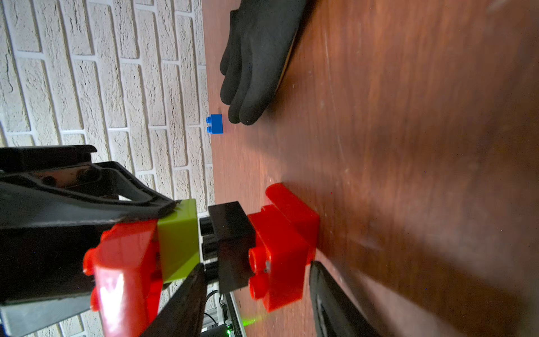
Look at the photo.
Reading the picture downward from its upper edge, which comes last, the glove near (x=264, y=21) or the lime green brick near (x=178, y=225)?
(A) the lime green brick
(B) the glove

A

A graduated filter darkens the photo progressively toward its bottom edge. Which of the glove near (x=264, y=21) or the lime green brick near (x=178, y=225) gets darkened more?
(A) the glove
(B) the lime green brick

B

Which half of the photo could be discarded by mistake without losing the lime green brick near (x=178, y=225), left or right?
(A) right
(B) left

A

Measured horizontally, which is nearer the left border of the photo: the lime green brick near (x=178, y=225) or the glove near (x=264, y=21)?
(A) the glove
(B) the lime green brick

B

